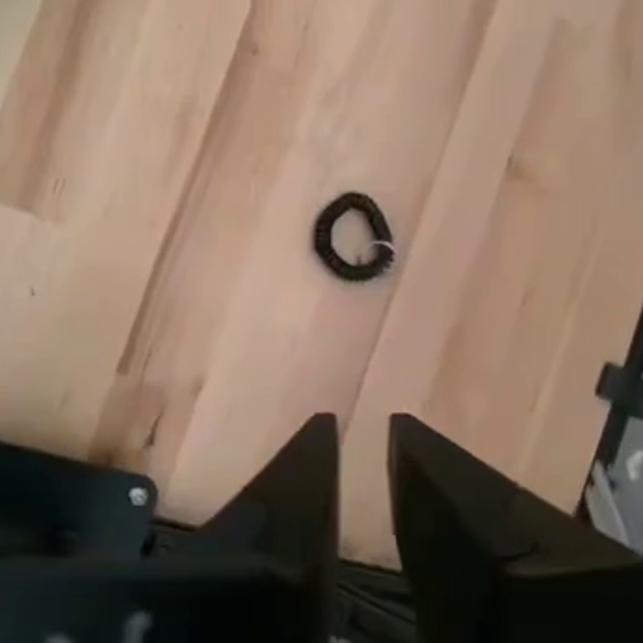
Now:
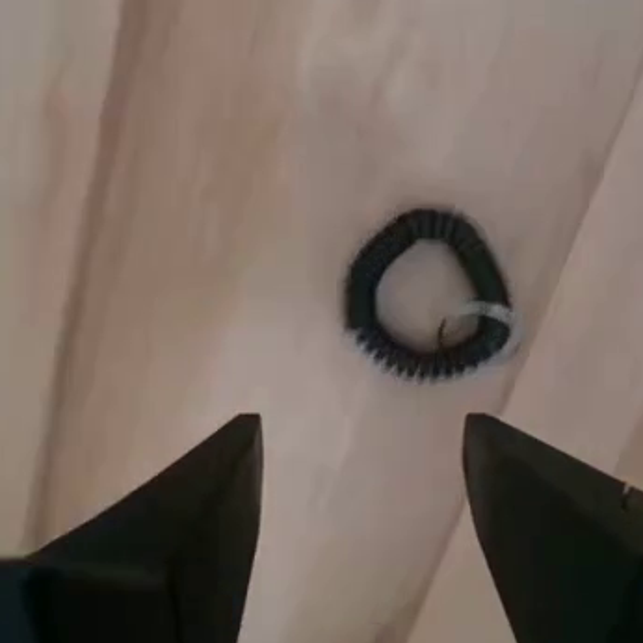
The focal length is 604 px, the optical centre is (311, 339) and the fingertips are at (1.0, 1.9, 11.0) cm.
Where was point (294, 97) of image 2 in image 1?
[296, 134]
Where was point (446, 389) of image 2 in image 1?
[362, 289]
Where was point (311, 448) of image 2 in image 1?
[291, 317]
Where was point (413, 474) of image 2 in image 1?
[344, 339]
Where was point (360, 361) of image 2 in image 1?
[320, 269]
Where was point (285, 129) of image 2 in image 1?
[291, 148]
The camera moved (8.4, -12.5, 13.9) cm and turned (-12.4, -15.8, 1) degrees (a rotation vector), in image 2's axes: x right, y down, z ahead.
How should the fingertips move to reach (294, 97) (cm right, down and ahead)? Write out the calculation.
In image 1: (296, 134)
Lens distortion: small
Without the rotation = (296, 134) rotated by (12.4, 15.8, -1) degrees = (469, -38)
Disparity in x = 469 − 294 = 175 px
Pixels from centre = 469 − 311 = 158 px
Depth = (focal length × move right − pixels from centre × move ahead) ÷ disparity = (604 × 8.4 − 158 × 13.9) ÷ 175 = (5073.6 − 2196.2) ÷ 175 = 2877.4 ÷ 175 = 16.4 cm
Right of the camera = (x − centre x) × depth ÷ focal length = (294 − 311) × 16.4 ÷ 604 = -0.5 cm
Down from the camera = (y − centre y) × depth ÷ focal length = (97 − 339) × 16.4 ÷ 604 = -6.6 cm
Offset = (right, down, depth) − fingertips = (-0.5, -6.6, 16.4) − (1.0, 1.9, 11.0) = (-1.5, -8.5, 5.4) cm
Between the fingers? no
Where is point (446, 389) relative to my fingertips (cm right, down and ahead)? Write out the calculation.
In image 1: (362, 289)
Lens distortion: small
Without the rotation = (362, 289) rotated by (12.4, 15.8, -1) degrees = (543, 141)
Disparity in y = 141 − 389 = -248 px
Pixels from centre = 141 − 339 = -198 px
Depth = (focal length × move down − pixels from centre × move ahead) ÷ disparity = (604 × (-12.5) − (-198) × 13.9) ÷ (-248) = (-7550 − (-2752.2)) ÷ (-248) = -4797.8 ÷ (-248) = 19.3 cm
Right of the camera = (x − centre x) × depth ÷ focal length = (446 − 311) × 19.3 ÷ 604 = 4.3 cm
Down from the camera = (y − centre y) × depth ÷ focal length = (389 − 339) × 19.3 ÷ 604 = 1.6 cm
Offset = (right, down, depth) − fingertips = (4.3, 1.6, 19.3) − (1.0, 1.9, 11.0) = (3.3, -0.3, 8.3) cm
Between the fingers? no
